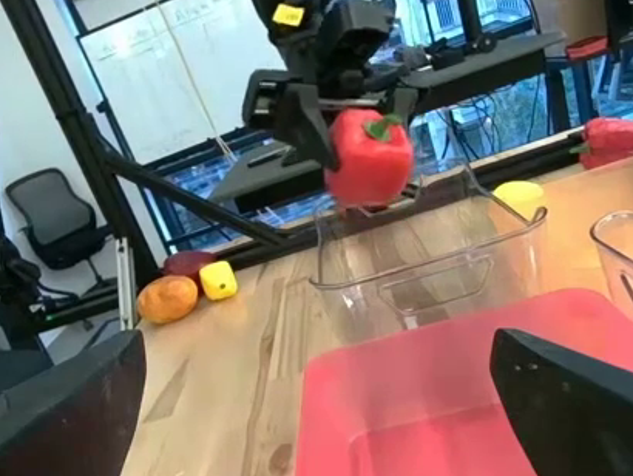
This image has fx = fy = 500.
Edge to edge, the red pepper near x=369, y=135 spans 63 millimeters.
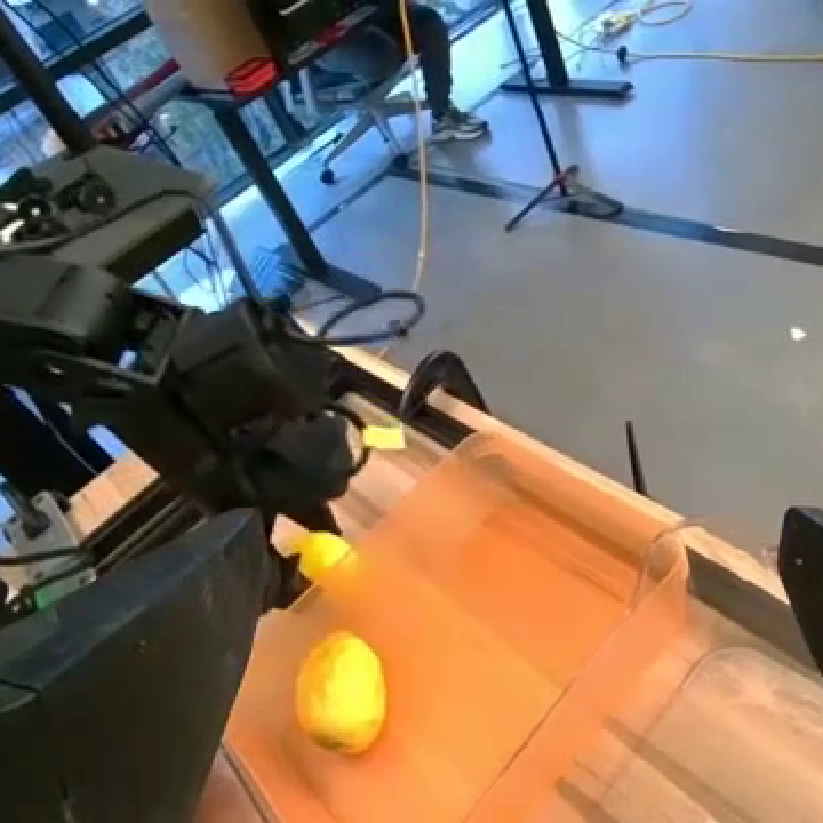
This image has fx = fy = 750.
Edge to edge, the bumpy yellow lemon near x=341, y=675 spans 54 millimeters.
